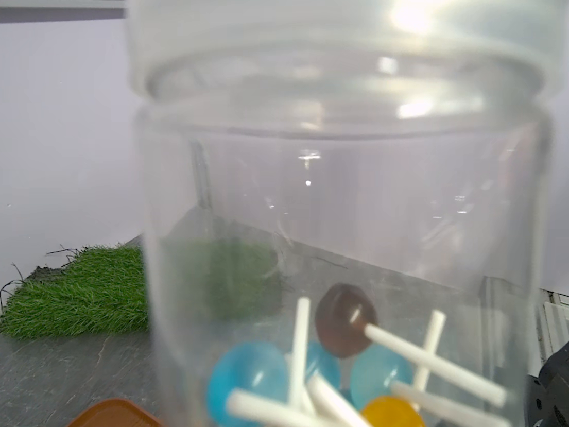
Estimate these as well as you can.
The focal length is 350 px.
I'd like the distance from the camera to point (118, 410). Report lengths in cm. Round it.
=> Its depth is about 42 centimetres.
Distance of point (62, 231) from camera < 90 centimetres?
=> yes
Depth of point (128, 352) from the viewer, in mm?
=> The camera is 498 millimetres from point (128, 352).
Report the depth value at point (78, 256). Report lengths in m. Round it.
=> Approximately 0.62 metres.
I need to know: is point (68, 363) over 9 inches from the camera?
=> yes
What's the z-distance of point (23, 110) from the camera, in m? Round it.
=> It's roughly 0.58 metres from the lens.
